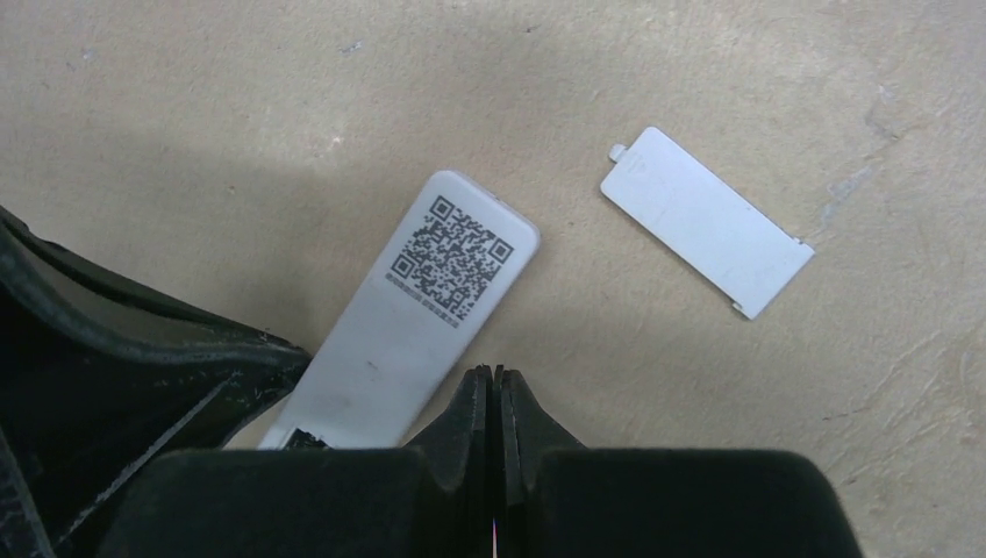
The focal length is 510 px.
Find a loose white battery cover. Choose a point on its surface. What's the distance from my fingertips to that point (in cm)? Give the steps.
Where the fingertips would meet: pixel (496, 375), depth ≈ 14.8 cm
Loose white battery cover: pixel (706, 221), depth ≈ 14.7 cm
Ahead = object depth − fingertip depth = 14.7 − 14.8 = -0.1 cm
Right of the fingertips ≈ 6.1 cm
Down from the fingertips ≈ -4.5 cm
Straight-line distance = √(ahead² + right² + down²) = √((-0.1)² + 6.1² + (-4.5)²) = 7.6 cm
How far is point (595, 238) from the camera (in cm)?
15.5
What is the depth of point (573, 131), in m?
0.151
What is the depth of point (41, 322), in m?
0.074
